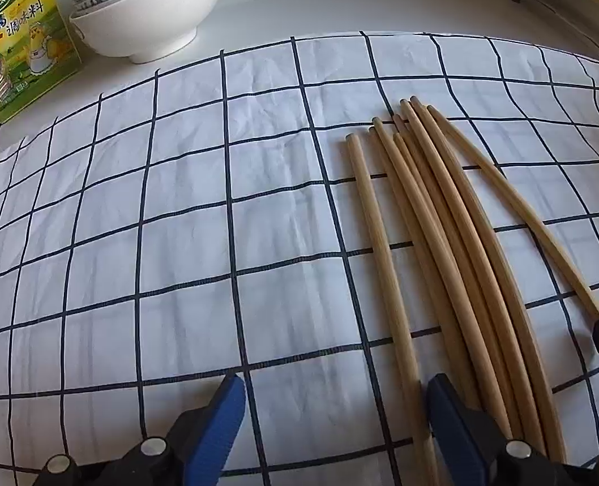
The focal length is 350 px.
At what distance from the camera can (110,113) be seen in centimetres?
20.5

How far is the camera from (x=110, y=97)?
209 mm

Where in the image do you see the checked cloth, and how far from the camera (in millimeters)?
[110,252], 157 millimeters

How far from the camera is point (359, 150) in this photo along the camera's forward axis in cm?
16.9

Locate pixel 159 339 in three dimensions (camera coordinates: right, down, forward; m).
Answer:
(-0.059, 0.038, 0.132)

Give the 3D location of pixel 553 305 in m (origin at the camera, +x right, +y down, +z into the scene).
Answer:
(0.113, 0.025, 0.122)

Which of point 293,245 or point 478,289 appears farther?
point 293,245

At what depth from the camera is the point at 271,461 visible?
105 mm

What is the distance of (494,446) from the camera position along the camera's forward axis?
0.066 meters

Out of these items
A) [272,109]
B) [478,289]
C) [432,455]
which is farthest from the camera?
[272,109]

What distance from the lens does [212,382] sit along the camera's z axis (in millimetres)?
122

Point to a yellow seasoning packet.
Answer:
(20, 43)

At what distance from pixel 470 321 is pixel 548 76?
0.713 ft

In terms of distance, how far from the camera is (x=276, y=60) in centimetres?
20.3

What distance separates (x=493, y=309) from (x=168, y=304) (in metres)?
0.134

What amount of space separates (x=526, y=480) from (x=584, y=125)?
0.252 metres

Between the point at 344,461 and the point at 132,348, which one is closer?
the point at 344,461

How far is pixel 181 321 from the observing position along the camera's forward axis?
5.32 inches

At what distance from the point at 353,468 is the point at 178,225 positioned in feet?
0.423
